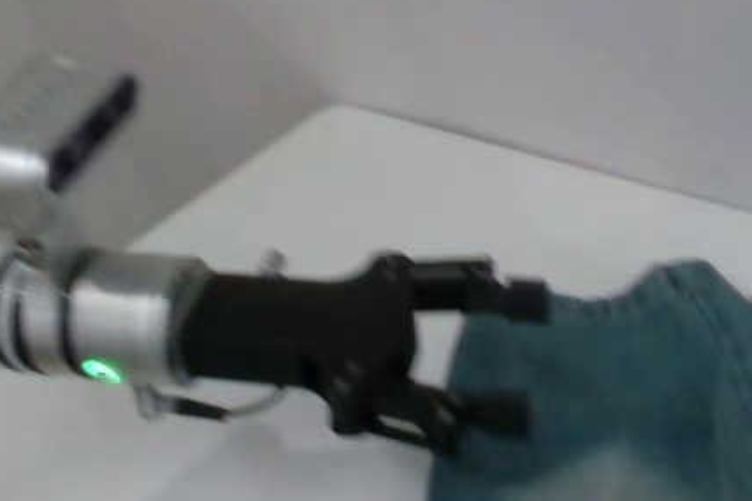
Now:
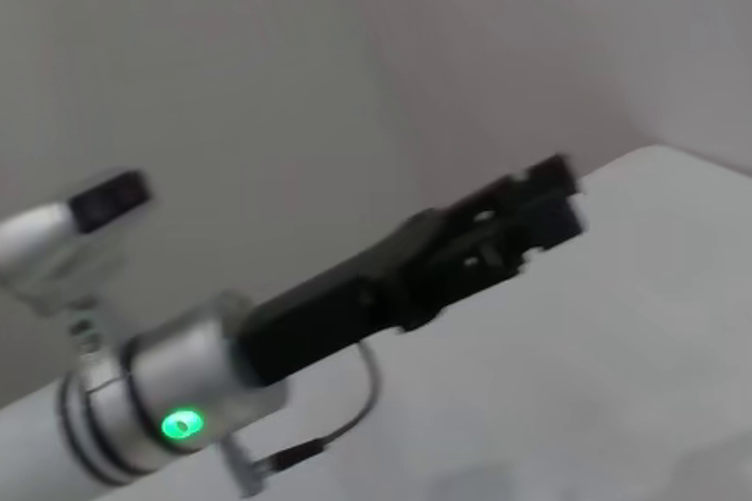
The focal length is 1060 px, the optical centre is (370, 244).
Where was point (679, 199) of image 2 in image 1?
[355, 146]
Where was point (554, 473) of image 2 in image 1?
hidden
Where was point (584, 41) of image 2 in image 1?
[261, 19]
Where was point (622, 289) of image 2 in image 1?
[317, 223]
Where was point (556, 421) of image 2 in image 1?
hidden
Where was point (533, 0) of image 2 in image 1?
out of view
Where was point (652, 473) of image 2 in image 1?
hidden
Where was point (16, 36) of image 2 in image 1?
out of view
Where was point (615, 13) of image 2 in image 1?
out of view
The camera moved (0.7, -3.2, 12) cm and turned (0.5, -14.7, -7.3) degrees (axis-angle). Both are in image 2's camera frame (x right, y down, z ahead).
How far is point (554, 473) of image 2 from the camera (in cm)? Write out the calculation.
In image 1: hidden, so can't triangulate
Estimated depth ≈ 60.7 cm
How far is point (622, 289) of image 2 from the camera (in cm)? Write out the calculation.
In image 1: (317, 223)
Lens distortion: small
Corrected for the turn = (317, 223) rotated by (-0.5, 14.7, 7.3) degrees = (594, 243)
Disparity in y = 243 − 289 = -46 px
Pixels from centre = 243 − 244 = -1 px
Depth = (focal length × move down − pixels from centre × move ahead) ÷ disparity = (1060 × (-3.2) − (-1) × 12) ÷ (-46) = (-3392 − (-12)) ÷ (-46) = -3380 ÷ (-46) = 73.5 cm
